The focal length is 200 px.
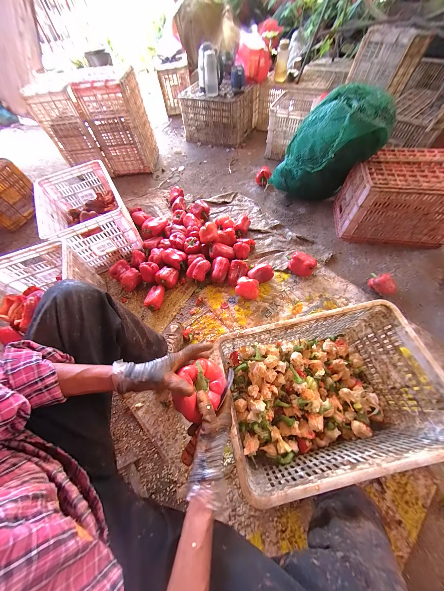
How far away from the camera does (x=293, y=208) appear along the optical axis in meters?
1.219

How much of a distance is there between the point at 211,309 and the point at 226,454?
1.741 feet

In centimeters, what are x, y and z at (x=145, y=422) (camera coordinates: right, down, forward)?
(-27.5, 46.1, 71.0)

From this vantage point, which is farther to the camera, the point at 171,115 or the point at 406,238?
the point at 171,115

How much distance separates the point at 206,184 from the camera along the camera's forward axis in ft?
4.585

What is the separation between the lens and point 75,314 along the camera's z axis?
389 mm

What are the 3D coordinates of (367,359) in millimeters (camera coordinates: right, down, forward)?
(509, 223, 688)

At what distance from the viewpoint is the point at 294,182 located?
113.7 centimetres

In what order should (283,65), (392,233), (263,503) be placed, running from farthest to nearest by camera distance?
1. (283,65)
2. (392,233)
3. (263,503)

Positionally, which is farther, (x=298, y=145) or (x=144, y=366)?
(x=298, y=145)

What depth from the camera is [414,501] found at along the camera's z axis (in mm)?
562

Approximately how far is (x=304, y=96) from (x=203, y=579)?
2378 millimetres

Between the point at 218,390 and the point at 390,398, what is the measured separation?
609 millimetres

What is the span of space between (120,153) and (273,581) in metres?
1.971

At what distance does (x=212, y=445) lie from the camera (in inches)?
12.37

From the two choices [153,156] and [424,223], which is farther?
[153,156]

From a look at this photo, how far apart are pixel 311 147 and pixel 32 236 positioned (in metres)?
1.962

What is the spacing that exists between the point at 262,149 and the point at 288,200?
72.5 centimetres

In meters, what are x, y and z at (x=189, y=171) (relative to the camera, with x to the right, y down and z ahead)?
(-0.250, -0.942, 1.493)

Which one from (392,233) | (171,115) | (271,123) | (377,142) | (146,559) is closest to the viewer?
(146,559)

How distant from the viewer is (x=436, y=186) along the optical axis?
2.699 feet

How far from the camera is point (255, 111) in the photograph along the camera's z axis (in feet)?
5.707

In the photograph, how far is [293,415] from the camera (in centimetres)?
58.0
